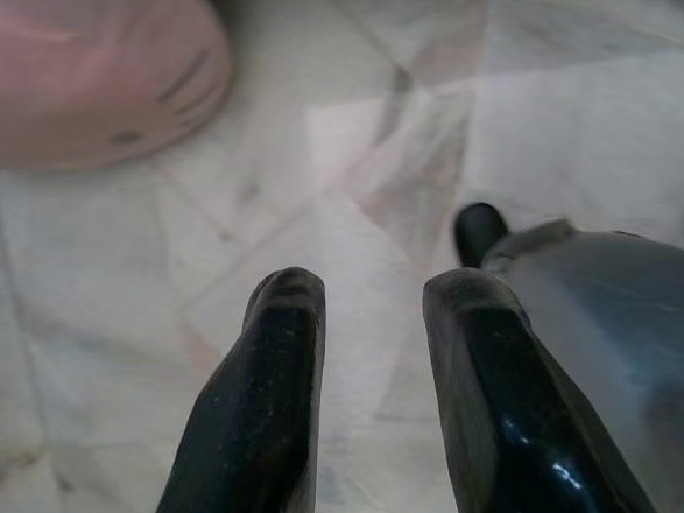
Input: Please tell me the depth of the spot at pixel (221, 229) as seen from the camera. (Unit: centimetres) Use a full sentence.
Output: Looking through the camera, the spot at pixel (221, 229) is about 65.3 centimetres away.
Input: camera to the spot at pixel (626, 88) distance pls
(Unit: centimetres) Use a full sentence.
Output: The z-distance from the camera to the spot at pixel (626, 88) is 56.0 centimetres.
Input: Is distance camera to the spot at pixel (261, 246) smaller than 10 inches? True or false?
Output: False.
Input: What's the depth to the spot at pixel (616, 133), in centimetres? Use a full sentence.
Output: The depth of the spot at pixel (616, 133) is 56.7 centimetres.
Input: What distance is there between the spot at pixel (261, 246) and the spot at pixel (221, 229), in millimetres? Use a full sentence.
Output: The spot at pixel (261, 246) and the spot at pixel (221, 229) are 62 millimetres apart.
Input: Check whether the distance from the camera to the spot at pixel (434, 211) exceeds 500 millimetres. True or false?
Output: True.
